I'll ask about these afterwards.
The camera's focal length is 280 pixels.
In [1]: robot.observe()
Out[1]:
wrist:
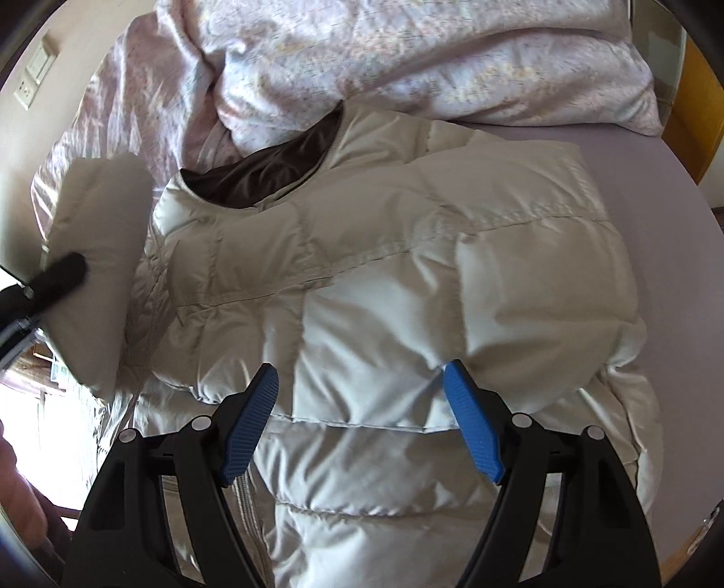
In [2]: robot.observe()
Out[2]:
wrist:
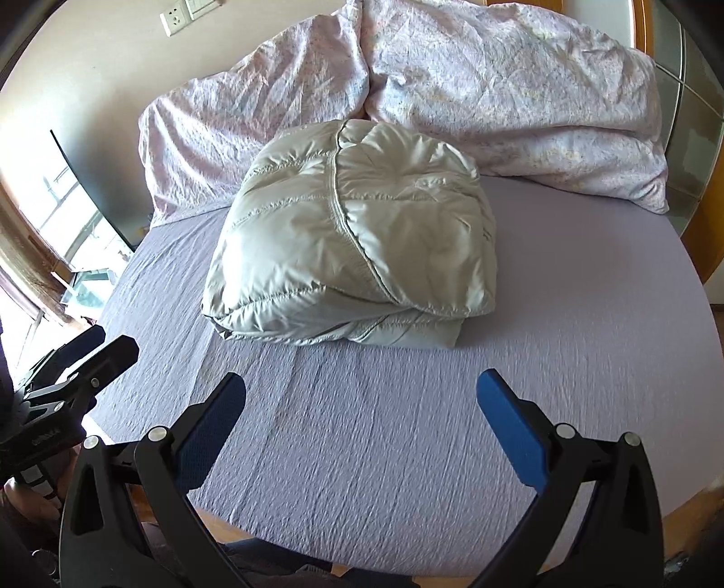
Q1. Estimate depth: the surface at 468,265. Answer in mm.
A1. The surface at 468,265 is at a depth of 201 mm.

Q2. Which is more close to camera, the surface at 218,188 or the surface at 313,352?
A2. Comparing the surface at 218,188 with the surface at 313,352, the nearer to the camera is the surface at 313,352.

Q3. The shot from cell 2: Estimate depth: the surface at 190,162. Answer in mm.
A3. The distance between the lens and the surface at 190,162 is 446 mm.

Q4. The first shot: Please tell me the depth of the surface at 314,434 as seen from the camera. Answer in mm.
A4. Seen from the camera, the surface at 314,434 lies at a depth of 137 mm.

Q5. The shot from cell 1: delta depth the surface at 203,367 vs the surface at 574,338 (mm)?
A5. The depth of the surface at 203,367 minus the depth of the surface at 574,338 comes out to 66 mm.

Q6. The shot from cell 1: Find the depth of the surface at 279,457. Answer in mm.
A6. From where the picture was taken, the surface at 279,457 is about 137 mm away.

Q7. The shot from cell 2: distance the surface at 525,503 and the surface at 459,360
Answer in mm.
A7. The distance separating the surface at 525,503 and the surface at 459,360 is roughly 155 mm.

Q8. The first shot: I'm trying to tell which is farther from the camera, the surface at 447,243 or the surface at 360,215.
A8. Comparing how far the surface at 447,243 and the surface at 360,215 are from the camera, the farther is the surface at 360,215.

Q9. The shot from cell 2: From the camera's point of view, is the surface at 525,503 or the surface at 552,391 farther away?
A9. Measured from the camera, the farther of the surface at 552,391 and the surface at 525,503 is the surface at 552,391.

